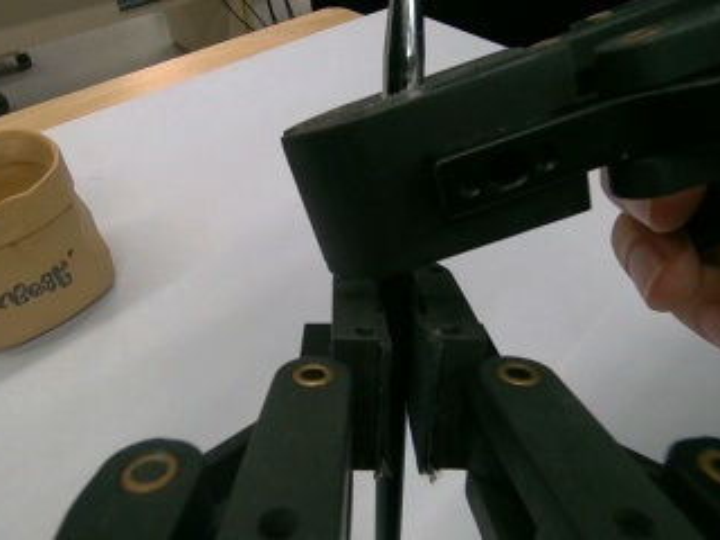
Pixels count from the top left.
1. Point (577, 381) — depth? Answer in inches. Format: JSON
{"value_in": 8.9}
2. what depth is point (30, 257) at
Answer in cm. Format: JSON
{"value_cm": 21.0}
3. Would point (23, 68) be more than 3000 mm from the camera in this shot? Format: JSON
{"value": false}
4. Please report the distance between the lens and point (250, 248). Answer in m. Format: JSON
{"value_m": 0.285}
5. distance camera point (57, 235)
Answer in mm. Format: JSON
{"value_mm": 217}
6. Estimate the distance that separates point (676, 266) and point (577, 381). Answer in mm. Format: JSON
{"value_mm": 92}
